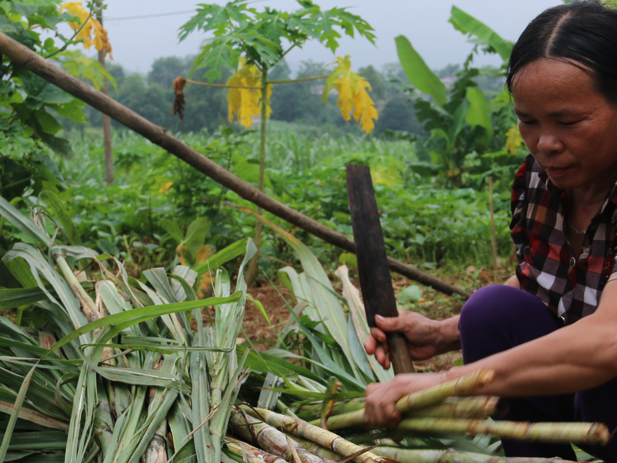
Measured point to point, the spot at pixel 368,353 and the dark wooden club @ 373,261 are 0.6 ft apart.
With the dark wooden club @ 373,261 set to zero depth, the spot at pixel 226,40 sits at 3.4 ft.
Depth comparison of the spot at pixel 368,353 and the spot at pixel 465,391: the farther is the spot at pixel 368,353.
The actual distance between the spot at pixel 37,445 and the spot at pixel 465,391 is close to 2.3 ft.
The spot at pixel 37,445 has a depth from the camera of 5.8 ft.
